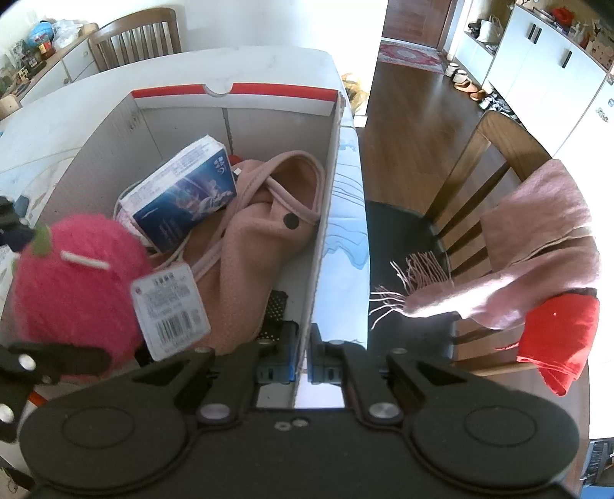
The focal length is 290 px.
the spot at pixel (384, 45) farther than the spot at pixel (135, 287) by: 1.91 meters
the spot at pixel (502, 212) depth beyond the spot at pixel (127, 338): 0.29 meters
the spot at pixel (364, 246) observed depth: 0.27 meters
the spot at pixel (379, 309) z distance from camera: 0.55 meters
